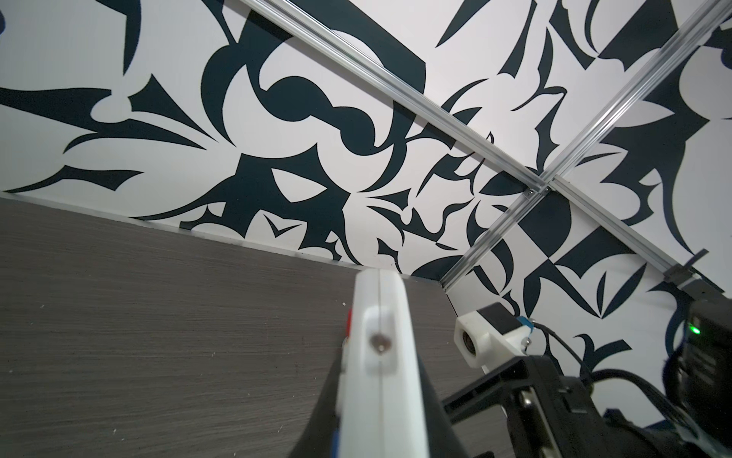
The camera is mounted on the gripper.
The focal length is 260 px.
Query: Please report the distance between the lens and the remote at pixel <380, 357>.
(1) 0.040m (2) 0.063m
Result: 2
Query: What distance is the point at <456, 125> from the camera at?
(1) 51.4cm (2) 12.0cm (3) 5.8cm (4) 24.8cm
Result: 1
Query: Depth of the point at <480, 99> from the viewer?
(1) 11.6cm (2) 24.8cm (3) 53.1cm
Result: 3
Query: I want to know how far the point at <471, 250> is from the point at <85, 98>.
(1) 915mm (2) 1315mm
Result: 1
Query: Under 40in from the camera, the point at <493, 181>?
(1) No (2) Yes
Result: 2
